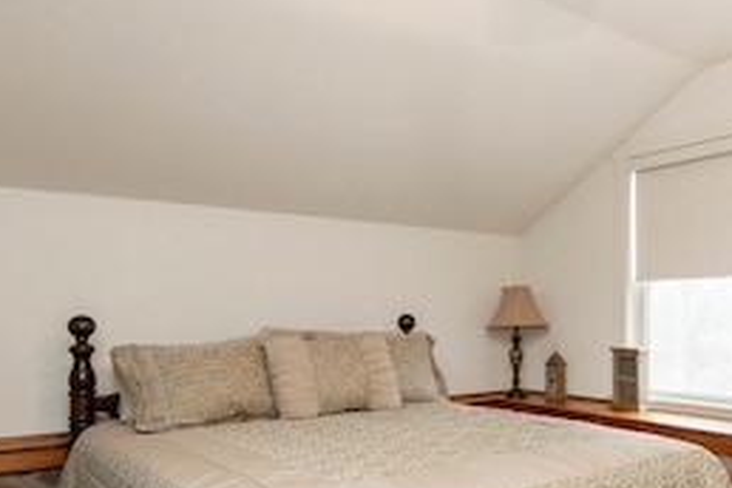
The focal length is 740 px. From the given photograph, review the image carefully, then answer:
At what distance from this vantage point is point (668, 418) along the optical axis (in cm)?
339

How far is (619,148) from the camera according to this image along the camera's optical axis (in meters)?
4.08

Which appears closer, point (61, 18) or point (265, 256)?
point (61, 18)

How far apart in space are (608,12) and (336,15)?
115 cm

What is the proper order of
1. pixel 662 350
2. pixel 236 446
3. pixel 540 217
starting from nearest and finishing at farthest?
pixel 236 446, pixel 662 350, pixel 540 217

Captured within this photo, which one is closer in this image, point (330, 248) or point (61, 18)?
point (61, 18)

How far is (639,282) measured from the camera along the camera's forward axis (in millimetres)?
3943

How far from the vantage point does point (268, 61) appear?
3172mm

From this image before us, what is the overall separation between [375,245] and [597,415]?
5.20 ft

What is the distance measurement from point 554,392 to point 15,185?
2.92m

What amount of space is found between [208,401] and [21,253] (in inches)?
40.7

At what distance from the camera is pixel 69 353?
11.5 ft

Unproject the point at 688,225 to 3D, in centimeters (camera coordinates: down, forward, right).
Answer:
(-10, 366, 170)

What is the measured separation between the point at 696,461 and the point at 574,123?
6.93 ft

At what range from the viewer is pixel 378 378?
3541 mm

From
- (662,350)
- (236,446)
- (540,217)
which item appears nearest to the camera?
(236,446)

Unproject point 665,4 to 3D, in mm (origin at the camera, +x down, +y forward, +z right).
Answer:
(-1011, 3026, 1277)

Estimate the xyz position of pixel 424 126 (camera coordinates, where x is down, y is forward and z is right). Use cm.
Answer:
(-56, 367, 32)

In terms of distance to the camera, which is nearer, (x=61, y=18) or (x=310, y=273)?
(x=61, y=18)

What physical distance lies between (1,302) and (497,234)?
8.81ft

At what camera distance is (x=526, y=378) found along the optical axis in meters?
4.66

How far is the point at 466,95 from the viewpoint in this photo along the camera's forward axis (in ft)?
11.6

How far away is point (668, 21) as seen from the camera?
10.4ft
